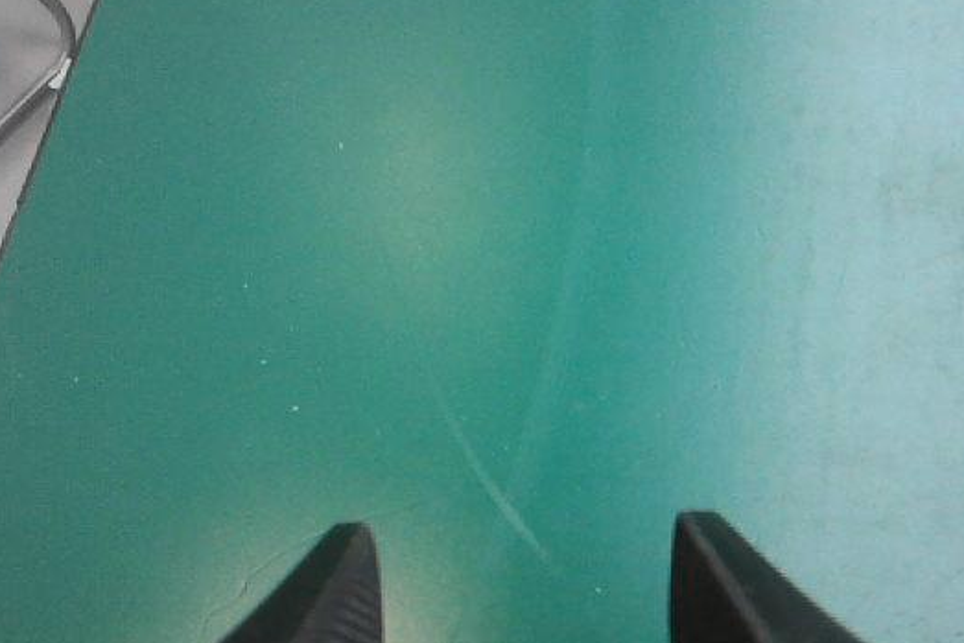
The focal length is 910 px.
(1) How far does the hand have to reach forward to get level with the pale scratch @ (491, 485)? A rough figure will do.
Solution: About 13 centimeters.
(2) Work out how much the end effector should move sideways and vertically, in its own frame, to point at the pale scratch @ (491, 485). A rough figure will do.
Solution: 1 centimeter left, 6 centimeters down.
